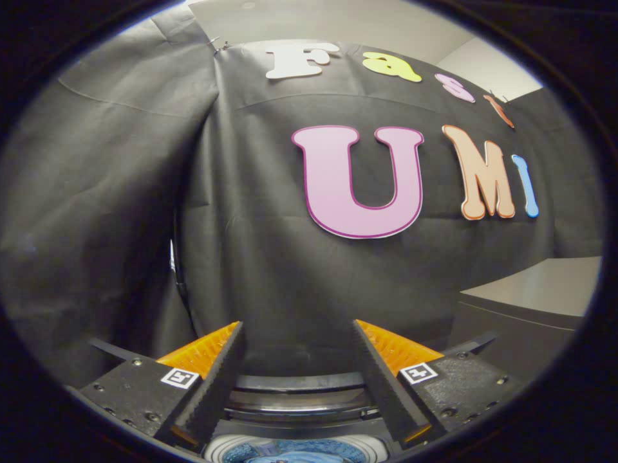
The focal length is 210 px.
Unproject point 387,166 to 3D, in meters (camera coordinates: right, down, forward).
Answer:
(0.162, -0.155, 0.399)

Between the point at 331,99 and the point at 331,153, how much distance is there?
0.184 metres

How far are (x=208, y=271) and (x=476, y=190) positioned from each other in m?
0.624

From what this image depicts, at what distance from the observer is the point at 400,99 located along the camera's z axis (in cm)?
41.8

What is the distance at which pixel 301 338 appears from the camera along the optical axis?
15.10 inches

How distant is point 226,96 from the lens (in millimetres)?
386

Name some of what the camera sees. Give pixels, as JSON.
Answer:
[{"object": "washing machine", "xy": [296, 399]}]

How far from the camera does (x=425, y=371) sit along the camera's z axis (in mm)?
59

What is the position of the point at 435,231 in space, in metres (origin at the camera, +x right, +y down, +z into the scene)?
(0.269, -0.002, 0.393)

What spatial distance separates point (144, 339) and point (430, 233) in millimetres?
587

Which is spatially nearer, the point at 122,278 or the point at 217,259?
the point at 122,278

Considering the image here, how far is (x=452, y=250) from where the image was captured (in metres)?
0.392

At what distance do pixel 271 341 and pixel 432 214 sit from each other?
456mm

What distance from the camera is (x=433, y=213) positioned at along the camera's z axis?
0.394 meters

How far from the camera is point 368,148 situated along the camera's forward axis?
401mm

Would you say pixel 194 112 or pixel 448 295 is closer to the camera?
pixel 194 112

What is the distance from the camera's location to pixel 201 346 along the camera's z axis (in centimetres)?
9.3
